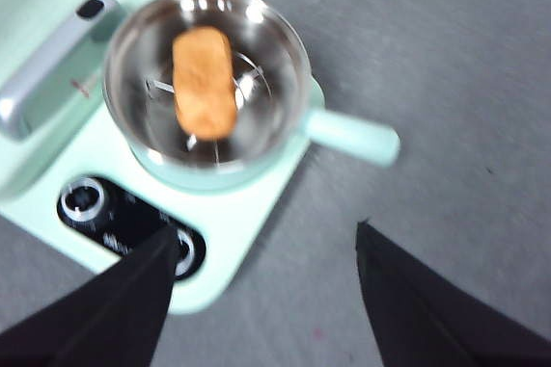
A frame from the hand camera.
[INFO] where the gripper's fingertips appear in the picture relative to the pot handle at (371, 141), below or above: below
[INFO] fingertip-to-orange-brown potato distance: 8.6 inches
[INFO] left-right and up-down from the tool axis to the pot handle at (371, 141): 3.3 inches to the right and 2.3 inches down
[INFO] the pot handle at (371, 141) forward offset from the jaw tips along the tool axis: 8.6 inches
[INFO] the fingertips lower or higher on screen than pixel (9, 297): higher
